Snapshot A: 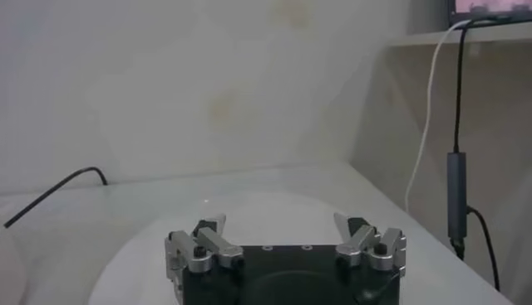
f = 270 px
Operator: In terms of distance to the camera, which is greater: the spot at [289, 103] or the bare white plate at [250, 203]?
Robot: The spot at [289, 103].
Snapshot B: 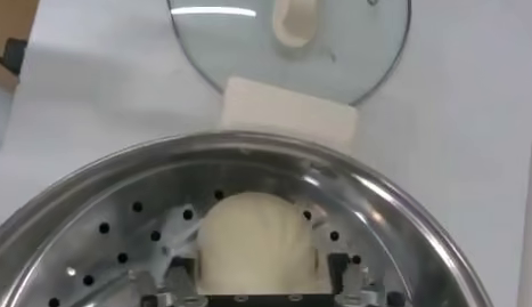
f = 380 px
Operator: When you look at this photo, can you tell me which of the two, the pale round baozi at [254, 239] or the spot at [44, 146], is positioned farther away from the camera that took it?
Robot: The spot at [44, 146].
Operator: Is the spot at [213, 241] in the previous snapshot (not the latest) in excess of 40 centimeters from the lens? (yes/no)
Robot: No.
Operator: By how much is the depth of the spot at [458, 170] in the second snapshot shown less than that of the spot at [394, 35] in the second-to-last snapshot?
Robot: 12.7 centimeters.
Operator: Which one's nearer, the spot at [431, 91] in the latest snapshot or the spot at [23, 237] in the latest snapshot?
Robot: The spot at [23, 237] in the latest snapshot.
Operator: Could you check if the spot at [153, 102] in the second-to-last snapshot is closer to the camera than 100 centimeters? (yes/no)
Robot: Yes.
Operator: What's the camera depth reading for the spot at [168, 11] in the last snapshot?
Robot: Roughly 41.6 centimeters.
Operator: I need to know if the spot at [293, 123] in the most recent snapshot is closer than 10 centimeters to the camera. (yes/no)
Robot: No.
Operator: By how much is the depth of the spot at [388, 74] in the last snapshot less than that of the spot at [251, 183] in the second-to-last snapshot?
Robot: 10.6 centimeters.
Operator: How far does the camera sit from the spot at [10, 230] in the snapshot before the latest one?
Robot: Roughly 43.3 centimeters.
